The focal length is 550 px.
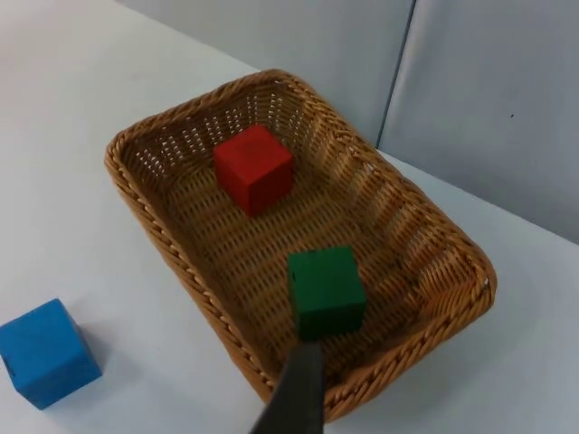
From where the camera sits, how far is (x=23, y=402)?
407 mm

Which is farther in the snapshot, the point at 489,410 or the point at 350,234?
the point at 350,234

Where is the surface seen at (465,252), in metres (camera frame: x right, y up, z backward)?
(0.132, -0.015, -0.413)

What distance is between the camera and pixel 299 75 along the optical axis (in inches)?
22.77

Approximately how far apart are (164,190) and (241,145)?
8.6 cm

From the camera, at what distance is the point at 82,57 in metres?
0.609

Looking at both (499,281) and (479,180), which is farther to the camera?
(479,180)

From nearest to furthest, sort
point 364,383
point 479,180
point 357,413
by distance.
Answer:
point 364,383 < point 357,413 < point 479,180

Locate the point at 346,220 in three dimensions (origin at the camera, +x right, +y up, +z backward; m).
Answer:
(0.052, 0.011, -0.492)

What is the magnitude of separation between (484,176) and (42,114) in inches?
17.49

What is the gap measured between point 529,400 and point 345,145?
0.250 meters

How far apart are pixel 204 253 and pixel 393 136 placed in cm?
23.6

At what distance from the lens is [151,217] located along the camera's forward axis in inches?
16.66

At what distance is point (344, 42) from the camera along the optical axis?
51.7 centimetres

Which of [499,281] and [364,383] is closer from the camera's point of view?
[364,383]

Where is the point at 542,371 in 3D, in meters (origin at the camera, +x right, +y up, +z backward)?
(0.198, -0.108, -0.435)

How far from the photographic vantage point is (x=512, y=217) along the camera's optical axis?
0.514m

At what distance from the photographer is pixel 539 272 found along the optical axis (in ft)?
1.585

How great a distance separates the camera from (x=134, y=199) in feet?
1.414

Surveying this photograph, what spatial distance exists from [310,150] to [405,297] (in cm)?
16.4

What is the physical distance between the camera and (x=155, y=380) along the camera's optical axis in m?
0.419

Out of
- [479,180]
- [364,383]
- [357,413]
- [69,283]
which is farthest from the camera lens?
[479,180]

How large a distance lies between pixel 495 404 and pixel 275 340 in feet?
0.565
